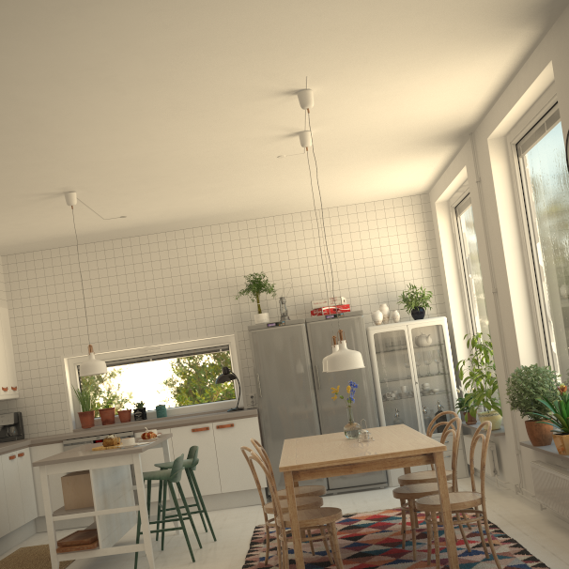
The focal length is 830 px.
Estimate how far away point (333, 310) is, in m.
8.373
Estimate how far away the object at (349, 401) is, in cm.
557.4
